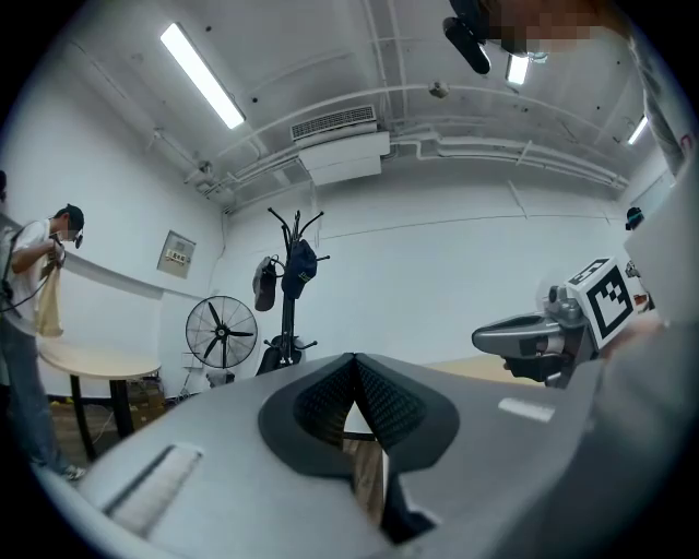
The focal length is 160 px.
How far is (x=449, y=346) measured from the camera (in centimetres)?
123.2

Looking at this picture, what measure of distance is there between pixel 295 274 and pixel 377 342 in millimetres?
1048

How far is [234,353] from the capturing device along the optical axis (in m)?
1.443

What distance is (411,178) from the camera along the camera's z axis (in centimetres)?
179.8

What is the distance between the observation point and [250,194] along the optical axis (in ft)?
7.281

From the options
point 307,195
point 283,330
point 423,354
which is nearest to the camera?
point 283,330

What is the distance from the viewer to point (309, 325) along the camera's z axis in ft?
5.205

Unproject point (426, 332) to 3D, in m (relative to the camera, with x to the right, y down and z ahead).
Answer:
(0.659, 0.498, 1.319)

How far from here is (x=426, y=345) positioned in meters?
1.286

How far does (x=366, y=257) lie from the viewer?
1656 mm

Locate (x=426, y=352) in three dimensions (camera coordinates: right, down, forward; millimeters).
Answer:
(650, 662, 1269)

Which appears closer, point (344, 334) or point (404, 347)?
point (404, 347)

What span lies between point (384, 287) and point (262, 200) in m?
2.264

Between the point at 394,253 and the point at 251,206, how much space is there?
91.02 inches

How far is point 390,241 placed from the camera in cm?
164.0

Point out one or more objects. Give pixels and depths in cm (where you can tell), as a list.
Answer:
- coat rack [287,318]: 67.5 cm
- bag [50,304]

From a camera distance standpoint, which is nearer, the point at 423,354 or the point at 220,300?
the point at 423,354

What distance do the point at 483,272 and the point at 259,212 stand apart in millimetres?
2936
